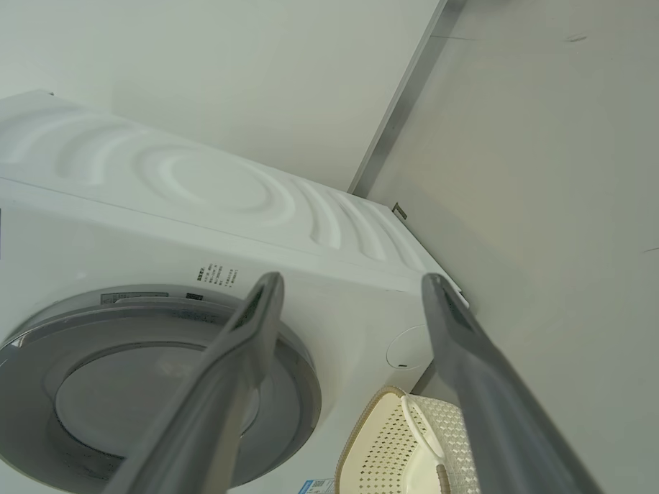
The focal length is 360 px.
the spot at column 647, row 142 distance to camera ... 431 millimetres
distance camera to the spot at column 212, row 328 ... 441 millimetres
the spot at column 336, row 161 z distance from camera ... 1055 millimetres
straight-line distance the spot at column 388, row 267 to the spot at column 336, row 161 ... 523 millimetres
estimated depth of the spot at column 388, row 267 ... 627 millimetres
